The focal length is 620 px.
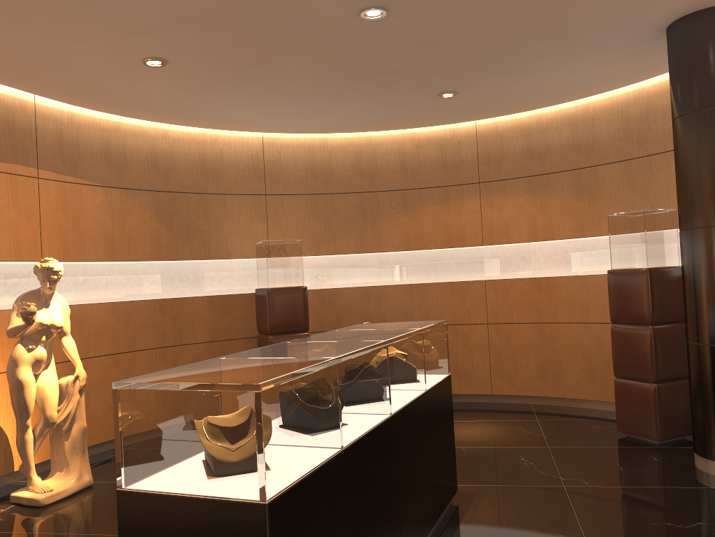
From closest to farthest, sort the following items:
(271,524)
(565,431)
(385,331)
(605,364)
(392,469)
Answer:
(271,524), (392,469), (385,331), (565,431), (605,364)

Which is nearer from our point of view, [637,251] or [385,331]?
[385,331]

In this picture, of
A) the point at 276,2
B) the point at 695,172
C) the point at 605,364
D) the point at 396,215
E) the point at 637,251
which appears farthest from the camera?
the point at 396,215

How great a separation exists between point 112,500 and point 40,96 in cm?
357

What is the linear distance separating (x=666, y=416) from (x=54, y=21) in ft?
18.1

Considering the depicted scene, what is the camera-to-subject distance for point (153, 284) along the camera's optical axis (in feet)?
21.4

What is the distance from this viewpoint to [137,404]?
7.00 feet

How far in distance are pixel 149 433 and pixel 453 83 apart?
4.61m

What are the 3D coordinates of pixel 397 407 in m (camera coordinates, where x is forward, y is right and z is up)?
(3.19, 0.21, -0.72)

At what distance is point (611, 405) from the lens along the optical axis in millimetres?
6564

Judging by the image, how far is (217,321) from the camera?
6986 mm

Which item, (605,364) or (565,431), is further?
(605,364)

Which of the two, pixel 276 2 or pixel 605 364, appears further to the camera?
pixel 605 364

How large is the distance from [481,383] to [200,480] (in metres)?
5.67

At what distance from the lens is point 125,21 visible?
13.3ft

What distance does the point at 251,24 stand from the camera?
423 centimetres

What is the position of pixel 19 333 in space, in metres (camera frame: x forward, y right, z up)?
(4.54, -2.48, -0.48)

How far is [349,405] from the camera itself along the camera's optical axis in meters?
2.61

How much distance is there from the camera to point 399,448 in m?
3.15

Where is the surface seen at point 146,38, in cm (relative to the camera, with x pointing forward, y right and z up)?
(436, -148, 162)

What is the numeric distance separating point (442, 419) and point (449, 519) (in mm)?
616

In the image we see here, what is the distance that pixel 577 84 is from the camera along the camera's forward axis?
6.01 metres

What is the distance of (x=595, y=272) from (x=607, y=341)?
74 cm
